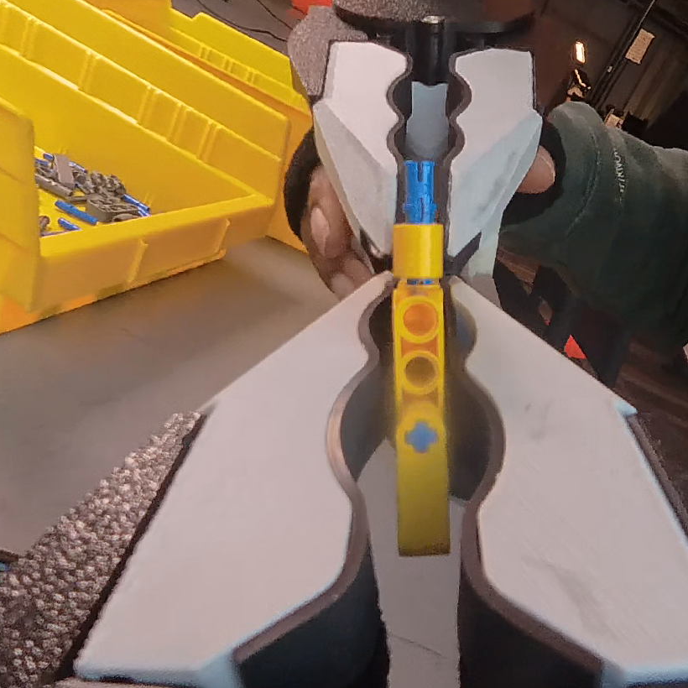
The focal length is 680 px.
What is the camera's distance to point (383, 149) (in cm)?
17.6

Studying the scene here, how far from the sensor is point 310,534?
7.9cm

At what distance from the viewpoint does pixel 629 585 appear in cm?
6.8

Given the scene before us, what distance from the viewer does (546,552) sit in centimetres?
7.3

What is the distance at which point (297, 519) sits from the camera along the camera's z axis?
81 mm
